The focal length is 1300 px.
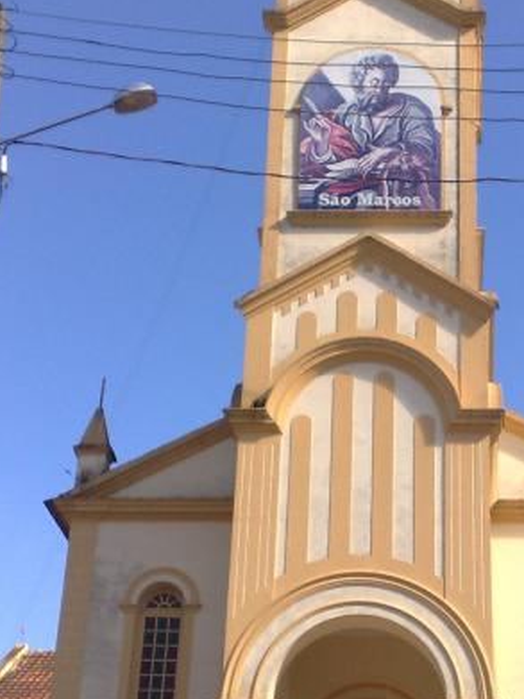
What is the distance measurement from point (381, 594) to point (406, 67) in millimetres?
9299

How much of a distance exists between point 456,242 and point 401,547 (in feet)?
17.5

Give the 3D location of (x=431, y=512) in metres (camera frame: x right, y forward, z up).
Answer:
(2.46, 18.68, -2.36)

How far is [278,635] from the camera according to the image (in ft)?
59.8

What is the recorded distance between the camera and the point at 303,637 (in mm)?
18220

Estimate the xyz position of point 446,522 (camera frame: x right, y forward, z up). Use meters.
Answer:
(2.65, 18.56, -2.50)

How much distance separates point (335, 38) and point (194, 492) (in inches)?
329

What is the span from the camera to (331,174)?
71.4ft

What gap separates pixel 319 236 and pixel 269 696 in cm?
755

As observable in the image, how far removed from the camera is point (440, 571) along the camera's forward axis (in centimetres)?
1827

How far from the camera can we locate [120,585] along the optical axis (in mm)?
20436

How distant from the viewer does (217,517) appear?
20.7m

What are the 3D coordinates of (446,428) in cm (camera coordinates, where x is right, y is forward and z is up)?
(274, 1923, -117)

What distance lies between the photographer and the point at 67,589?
2045 cm

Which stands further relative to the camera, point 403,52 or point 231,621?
point 403,52

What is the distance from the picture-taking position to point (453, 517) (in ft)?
60.9

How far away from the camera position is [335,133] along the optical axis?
2211cm

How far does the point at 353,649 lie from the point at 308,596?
2.54 m

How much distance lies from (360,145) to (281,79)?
189 cm

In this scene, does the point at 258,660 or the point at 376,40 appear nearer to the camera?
the point at 258,660
